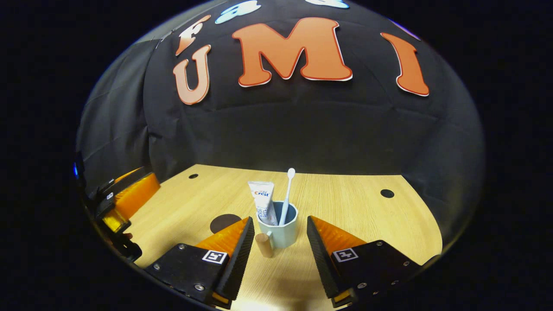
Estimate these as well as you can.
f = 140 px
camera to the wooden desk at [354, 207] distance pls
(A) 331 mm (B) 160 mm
A
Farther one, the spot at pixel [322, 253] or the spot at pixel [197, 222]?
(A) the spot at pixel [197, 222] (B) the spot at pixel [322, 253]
A
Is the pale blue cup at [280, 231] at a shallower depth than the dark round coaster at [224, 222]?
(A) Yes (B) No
A
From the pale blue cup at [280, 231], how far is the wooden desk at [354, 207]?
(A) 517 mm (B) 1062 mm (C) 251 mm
C
